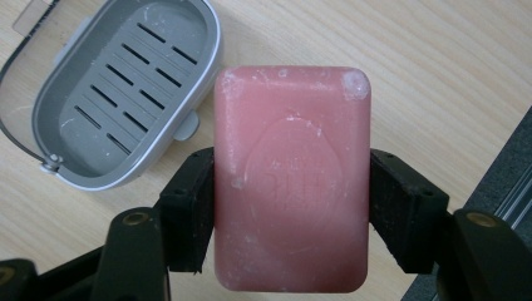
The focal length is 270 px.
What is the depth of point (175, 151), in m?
0.202
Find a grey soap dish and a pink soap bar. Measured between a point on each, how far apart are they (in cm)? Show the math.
Grey soap dish: at (108, 92), depth ≈ 16.8 cm
Pink soap bar: at (292, 109), depth ≈ 8.1 cm
Gap across the image ≈ 10.8 cm
Depth gap = 16.8 − 8.1 = 8.7 cm
Total distance = √(gap across the image² + depth gap²) = √(10.8² + 8.7²) = 13.9 cm
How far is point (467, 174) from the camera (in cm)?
21.1
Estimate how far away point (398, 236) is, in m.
0.075
